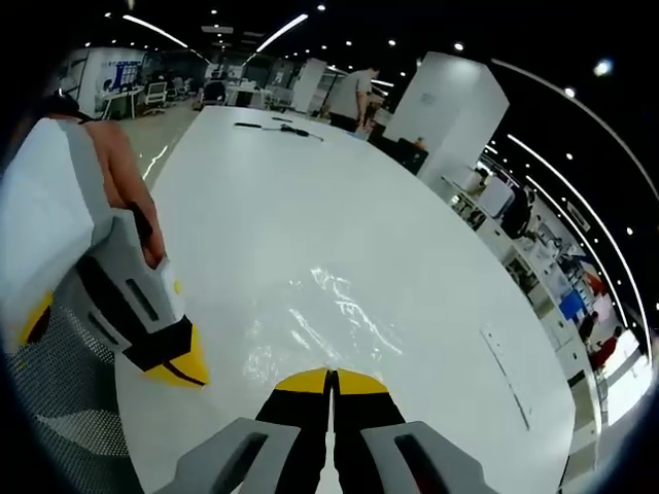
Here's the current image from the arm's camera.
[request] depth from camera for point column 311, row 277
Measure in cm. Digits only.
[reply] 29.7
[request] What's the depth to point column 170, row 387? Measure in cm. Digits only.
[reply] 13.0
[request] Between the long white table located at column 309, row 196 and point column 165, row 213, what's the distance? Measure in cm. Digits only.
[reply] 29.9
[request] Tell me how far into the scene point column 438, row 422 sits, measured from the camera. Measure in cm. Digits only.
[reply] 19.6
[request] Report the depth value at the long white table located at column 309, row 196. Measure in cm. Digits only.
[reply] 46.1
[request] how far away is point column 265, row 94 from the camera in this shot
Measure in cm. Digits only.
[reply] 343.7
